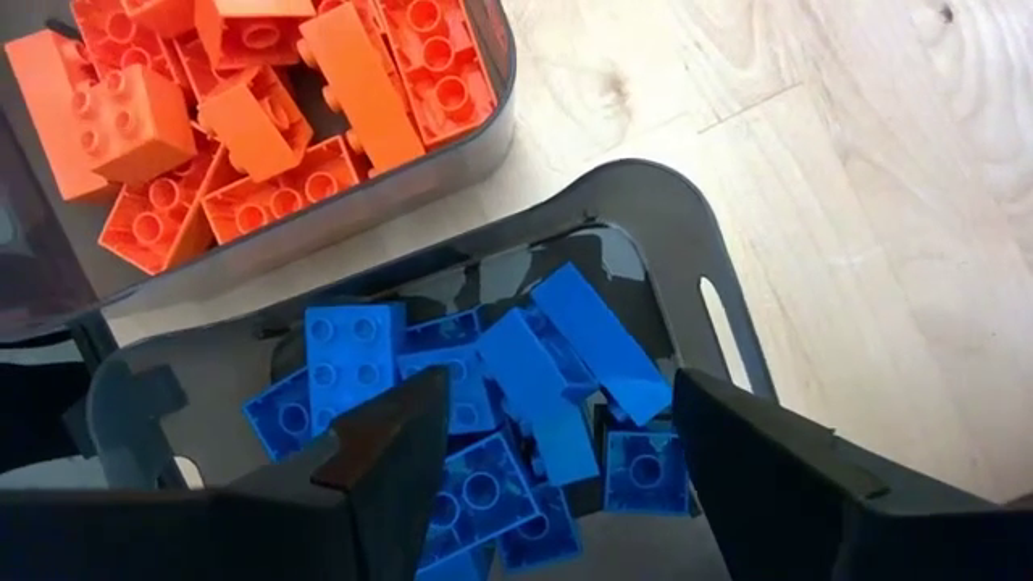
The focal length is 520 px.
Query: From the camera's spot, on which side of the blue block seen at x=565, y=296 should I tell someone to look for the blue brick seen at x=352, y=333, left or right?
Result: left
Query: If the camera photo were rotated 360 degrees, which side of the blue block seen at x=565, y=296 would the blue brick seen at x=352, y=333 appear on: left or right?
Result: left
